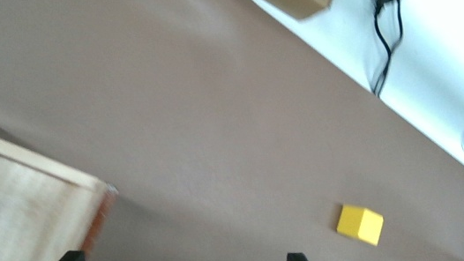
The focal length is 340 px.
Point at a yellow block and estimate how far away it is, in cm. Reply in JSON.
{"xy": [360, 223], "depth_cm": 56.8}
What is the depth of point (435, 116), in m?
0.74
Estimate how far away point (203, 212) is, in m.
0.50
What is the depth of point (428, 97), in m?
0.73
